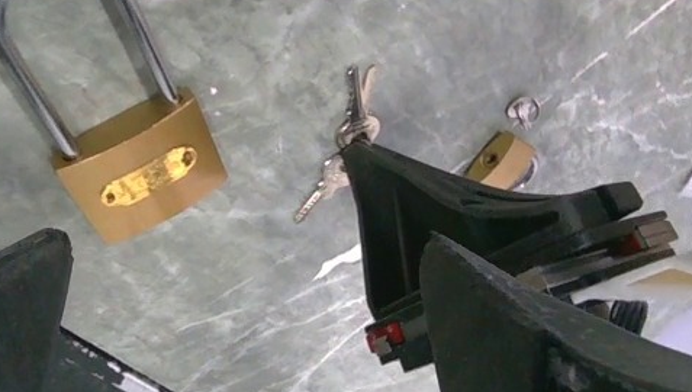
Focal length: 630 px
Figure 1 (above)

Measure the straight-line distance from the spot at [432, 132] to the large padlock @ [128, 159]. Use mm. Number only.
170
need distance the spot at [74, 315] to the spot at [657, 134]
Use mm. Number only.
422
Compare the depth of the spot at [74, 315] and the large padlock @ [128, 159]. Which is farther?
spot at [74, 315]
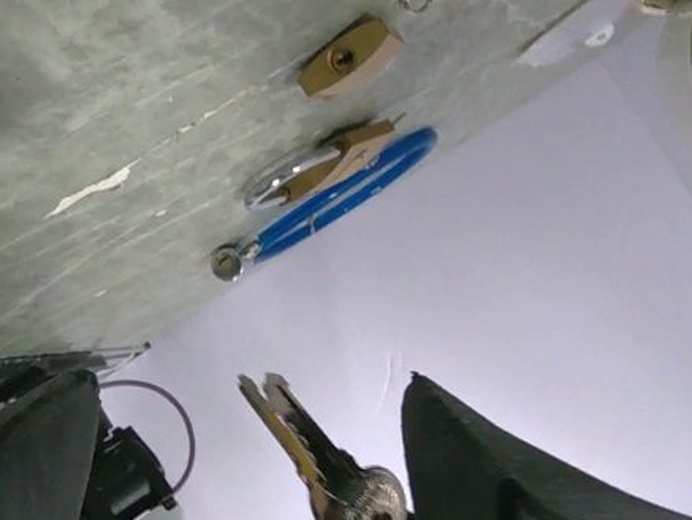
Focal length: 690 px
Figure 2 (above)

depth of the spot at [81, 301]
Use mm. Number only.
388
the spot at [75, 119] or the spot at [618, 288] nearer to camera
spot at [75, 119]
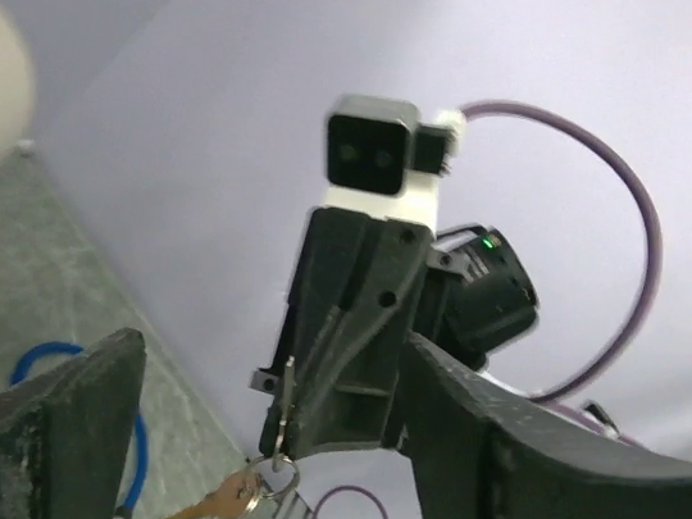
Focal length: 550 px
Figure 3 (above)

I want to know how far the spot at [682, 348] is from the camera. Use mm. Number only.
802
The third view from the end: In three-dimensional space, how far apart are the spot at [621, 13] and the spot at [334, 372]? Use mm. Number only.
287
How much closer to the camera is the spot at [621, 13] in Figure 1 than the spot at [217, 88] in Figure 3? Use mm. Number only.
467
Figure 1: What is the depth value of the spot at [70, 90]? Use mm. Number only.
206
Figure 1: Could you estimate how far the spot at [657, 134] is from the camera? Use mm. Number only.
488
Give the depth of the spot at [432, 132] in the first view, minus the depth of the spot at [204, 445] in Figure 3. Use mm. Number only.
-419
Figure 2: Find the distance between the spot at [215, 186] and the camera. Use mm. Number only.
339
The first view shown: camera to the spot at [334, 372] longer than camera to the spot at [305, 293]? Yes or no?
yes
